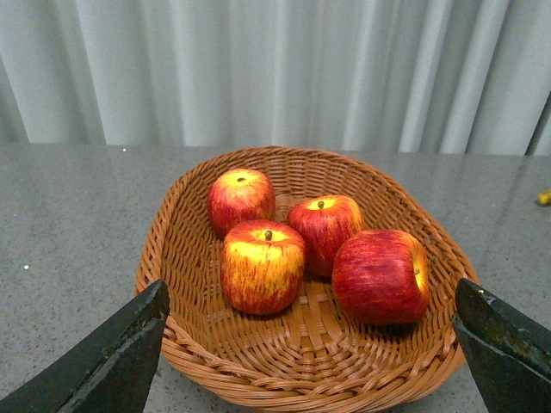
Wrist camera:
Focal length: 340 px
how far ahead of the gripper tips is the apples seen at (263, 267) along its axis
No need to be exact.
11 cm.

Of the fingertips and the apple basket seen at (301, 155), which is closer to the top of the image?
The apple basket seen at (301, 155).

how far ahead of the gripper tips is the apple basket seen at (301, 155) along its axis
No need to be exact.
35 cm.

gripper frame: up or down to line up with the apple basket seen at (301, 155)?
Down.

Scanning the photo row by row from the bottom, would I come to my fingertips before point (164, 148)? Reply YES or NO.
YES.

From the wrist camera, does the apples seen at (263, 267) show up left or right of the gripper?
Left.

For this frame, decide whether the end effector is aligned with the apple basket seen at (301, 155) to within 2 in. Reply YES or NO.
NO.

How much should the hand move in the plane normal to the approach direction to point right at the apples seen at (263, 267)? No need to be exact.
Left by 2 cm and down by 9 cm.

